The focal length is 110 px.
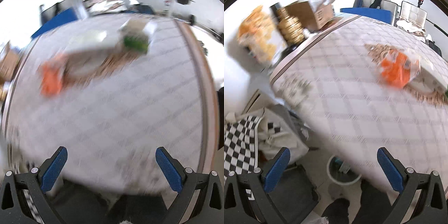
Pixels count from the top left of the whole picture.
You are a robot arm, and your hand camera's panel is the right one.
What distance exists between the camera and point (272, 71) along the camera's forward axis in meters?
0.363

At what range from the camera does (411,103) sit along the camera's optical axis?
24.8cm

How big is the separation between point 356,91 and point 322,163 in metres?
0.829

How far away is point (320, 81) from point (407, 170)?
298 millimetres

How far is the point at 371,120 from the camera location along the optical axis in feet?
0.821

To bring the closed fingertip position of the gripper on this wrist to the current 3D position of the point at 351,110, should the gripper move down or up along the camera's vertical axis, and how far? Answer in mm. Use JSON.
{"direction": "up", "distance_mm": 44}

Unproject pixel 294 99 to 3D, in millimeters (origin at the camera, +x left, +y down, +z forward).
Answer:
(124, -39, 301)

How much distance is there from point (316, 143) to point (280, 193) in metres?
0.569

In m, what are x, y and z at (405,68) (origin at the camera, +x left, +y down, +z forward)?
(-0.196, -0.124, 0.235)

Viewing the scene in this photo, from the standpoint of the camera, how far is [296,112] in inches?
11.70

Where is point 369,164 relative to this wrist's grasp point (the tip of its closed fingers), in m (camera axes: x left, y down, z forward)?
(-0.084, 0.081, 0.090)

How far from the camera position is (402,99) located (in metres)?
0.256

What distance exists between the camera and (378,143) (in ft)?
0.755

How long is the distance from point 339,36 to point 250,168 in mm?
785

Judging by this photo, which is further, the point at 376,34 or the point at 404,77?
the point at 376,34

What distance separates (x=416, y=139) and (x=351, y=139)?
180mm

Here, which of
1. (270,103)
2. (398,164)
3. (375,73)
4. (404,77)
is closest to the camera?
(398,164)

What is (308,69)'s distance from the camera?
12.98 inches

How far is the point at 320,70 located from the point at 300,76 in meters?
0.069

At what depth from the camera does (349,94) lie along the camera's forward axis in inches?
11.01

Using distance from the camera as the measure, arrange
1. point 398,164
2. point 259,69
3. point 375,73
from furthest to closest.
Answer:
point 259,69
point 375,73
point 398,164

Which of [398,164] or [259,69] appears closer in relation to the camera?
[398,164]

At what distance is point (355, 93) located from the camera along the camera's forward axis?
27.9cm

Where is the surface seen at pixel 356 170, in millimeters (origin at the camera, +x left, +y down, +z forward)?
(-52, 146, 237)

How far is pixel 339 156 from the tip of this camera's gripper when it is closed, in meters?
0.148

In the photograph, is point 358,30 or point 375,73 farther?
point 358,30

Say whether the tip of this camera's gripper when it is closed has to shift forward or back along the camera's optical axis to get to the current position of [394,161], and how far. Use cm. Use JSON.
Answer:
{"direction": "back", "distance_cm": 5.2}
